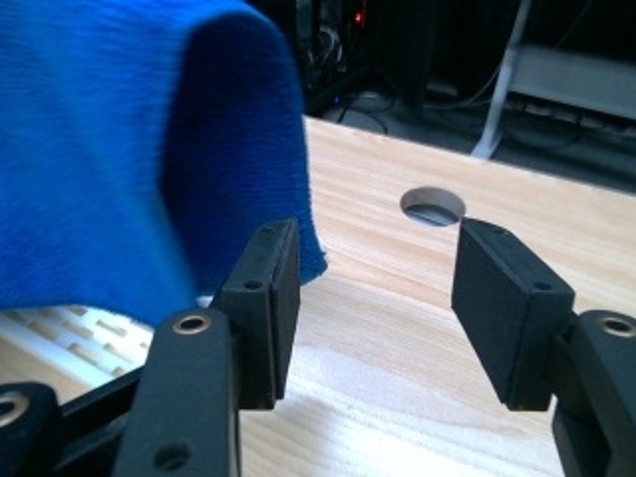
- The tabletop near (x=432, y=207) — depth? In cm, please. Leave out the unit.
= 33.1
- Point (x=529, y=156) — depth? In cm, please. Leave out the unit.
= 154.8
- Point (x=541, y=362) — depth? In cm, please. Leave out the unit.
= 7.7
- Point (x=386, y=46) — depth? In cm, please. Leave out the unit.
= 177.6
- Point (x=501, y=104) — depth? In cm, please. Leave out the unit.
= 141.8
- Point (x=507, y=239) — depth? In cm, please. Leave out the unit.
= 9.3
